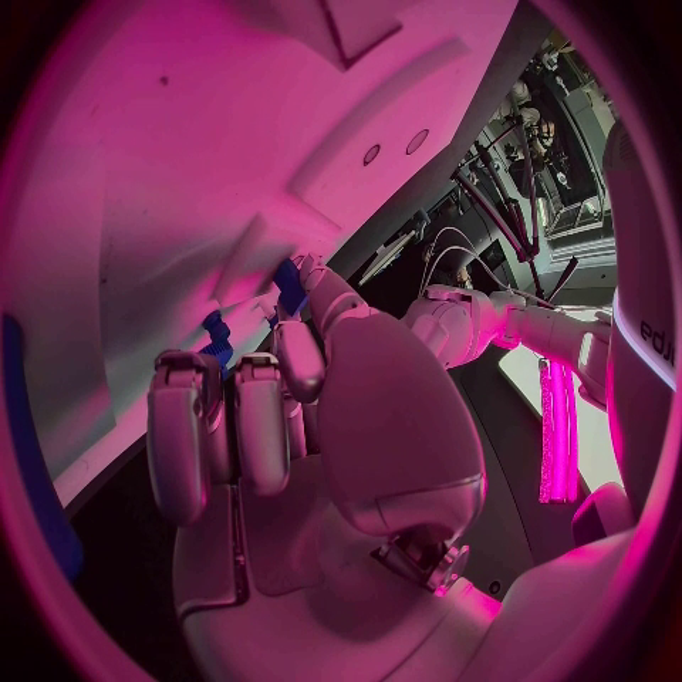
Operator: quick q: point (479, 201) farther from cam than point (372, 188)?
Robot: yep
Operator: what is distance between point (463, 390) and point (222, 279)
I need it in inches. Roughly is fine.
Robot: roughly 106 inches
Operator: Give an estimate of the distance between point (479, 201) and point (372, 188). I need it in inches. Roughly is fine.
Robot: roughly 22 inches
Operator: point (463, 390) vs point (492, 397), which is further away
Robot: point (463, 390)
Operator: How far apart are point (198, 201) and point (468, 226) in real space, point to point (inches)? Roughly is fine.
Robot: roughly 60 inches
Operator: How far is point (198, 201) from me, looking through this camera (inches)? Roughly is fine.
Robot: roughly 2 inches
Operator: I want to know how far point (468, 226) is from the camera. I need it in inches. Roughly is fine.
Robot: roughly 42 inches
Operator: What is the distance between the camera and point (222, 279) (inches)? Roughly is fine.
Robot: roughly 4 inches
